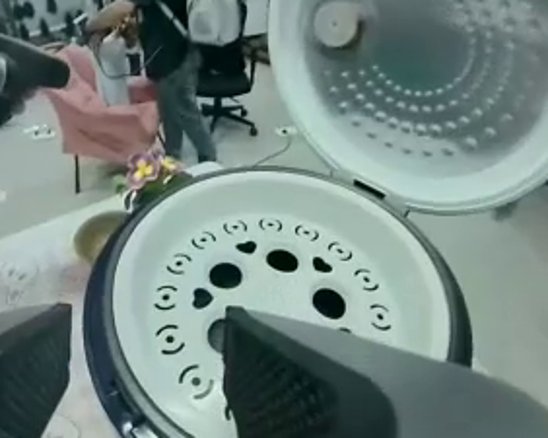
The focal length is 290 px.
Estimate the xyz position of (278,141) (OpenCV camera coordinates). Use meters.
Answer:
(0.057, -0.614, 2.380)

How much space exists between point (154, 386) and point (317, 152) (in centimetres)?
24.5

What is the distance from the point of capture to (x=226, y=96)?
6.682 ft

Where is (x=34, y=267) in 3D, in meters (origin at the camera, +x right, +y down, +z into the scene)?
(-0.384, 0.100, 0.381)

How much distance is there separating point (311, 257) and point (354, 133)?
0.122 m

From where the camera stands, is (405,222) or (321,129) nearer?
(405,222)

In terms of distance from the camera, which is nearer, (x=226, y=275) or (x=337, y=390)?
(x=337, y=390)

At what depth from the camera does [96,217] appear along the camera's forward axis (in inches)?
17.03

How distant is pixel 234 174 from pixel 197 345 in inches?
6.11

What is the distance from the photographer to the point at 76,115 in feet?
4.118

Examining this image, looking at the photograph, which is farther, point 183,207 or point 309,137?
point 309,137

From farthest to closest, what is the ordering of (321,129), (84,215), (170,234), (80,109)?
(80,109)
(84,215)
(321,129)
(170,234)

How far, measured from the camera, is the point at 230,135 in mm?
2369

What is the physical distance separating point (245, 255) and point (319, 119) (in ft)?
0.492

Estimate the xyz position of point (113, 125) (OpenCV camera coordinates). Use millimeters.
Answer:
(-821, -488, 1329)

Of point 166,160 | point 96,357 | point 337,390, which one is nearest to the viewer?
point 337,390

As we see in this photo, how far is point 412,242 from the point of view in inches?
9.59

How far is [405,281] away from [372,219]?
0.059m

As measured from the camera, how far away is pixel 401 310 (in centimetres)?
21.7

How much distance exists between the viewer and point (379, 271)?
0.248m

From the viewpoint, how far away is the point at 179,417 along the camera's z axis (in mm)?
130

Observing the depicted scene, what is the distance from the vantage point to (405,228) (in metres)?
0.254

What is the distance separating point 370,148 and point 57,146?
99.41 inches
